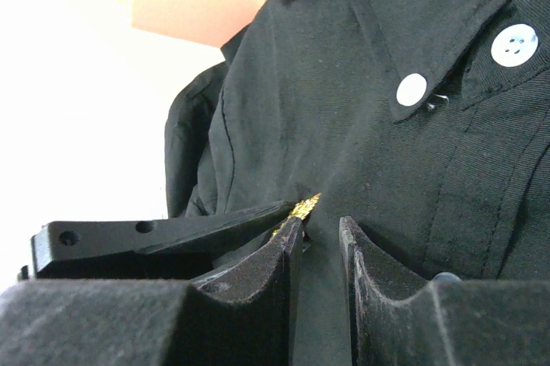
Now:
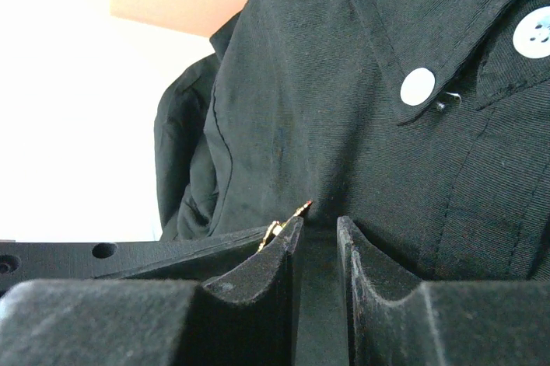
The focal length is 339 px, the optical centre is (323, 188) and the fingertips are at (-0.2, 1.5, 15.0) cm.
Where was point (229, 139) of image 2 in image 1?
[237, 139]
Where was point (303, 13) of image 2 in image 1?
[314, 26]
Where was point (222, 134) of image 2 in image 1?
[229, 135]
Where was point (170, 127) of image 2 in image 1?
[180, 130]
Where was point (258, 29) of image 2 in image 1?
[264, 37]
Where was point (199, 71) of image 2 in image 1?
[209, 78]
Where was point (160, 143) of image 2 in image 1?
[170, 145]
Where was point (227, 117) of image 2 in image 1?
[237, 119]
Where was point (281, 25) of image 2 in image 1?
[295, 37]
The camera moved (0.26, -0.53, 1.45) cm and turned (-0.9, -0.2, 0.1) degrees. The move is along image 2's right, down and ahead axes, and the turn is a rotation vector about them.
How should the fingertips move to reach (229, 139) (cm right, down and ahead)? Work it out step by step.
Same point in image 1: (237, 139)
Lens distortion: small
With the camera's turn undone = (237, 139) rotated by (0.9, 0.2, -0.1) degrees = (238, 134)
Shift in x = 238 − 229 = 9 px, too small to triangulate
Depth by eye ≈ 22.4 cm
Right of the camera = (x − centre x) × depth / focal length = (229 − 323) × 22.4 / 339 = -6.2 cm
Down from the camera = (y − centre y) × depth / focal length = (139 − 188) × 22.4 / 339 = -3.2 cm
From the fingertips = (right, down, depth) − fingertips = (-6.2, -3.2, 22.4) − (-0.2, 1.5, 15.0) = (-6.0, -4.7, 7.4) cm
Would the fingertips close on that exact spot? no
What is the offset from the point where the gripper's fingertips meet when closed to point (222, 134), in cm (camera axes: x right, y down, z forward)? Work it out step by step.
Same point in image 1: (229, 135)
Lens distortion: small
With the camera's turn undone = (229, 135) rotated by (0.9, 0.2, -0.1) degrees = (230, 130)
Shift in x = 230 − 222 = 8 px, too small to triangulate
Depth by eye ≈ 22.6 cm
Right of the camera = (x − centre x) × depth / focal length = (222 − 323) × 22.6 / 339 = -6.7 cm
Down from the camera = (y − centre y) × depth / focal length = (134 − 188) × 22.6 / 339 = -3.6 cm
From the fingertips = (right, down, depth) − fingertips = (-6.7, -3.6, 22.6) − (-0.2, 1.5, 15.0) = (-6.5, -5.1, 7.6) cm
Would the fingertips close on that exact spot? no
